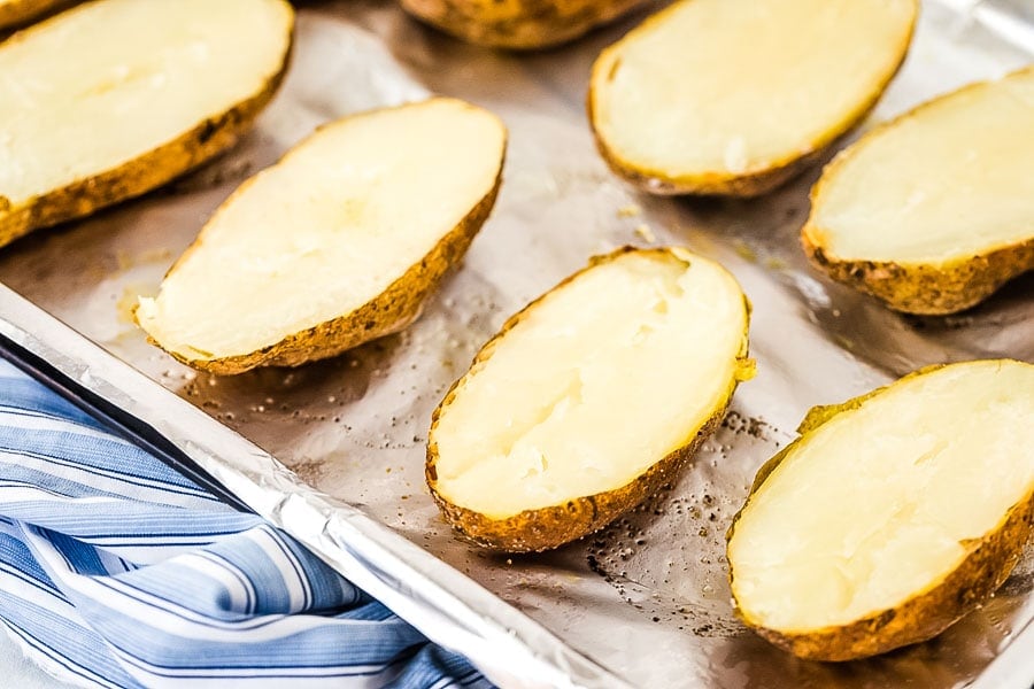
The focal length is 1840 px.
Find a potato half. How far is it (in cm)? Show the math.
Pixel: (332, 239)
Endpoints: (167, 349), (504, 129)
Span in the image = √((504 − 167)² + (349 − 129)²) = 402 px
Physical span ≈ 10.3 cm
Distance = focal length × physical span ÷ span in the image = 1840 × 10.3 ÷ 402 = 47.1 cm
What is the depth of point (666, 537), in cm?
44.4
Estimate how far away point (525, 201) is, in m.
0.527
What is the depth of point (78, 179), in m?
0.491
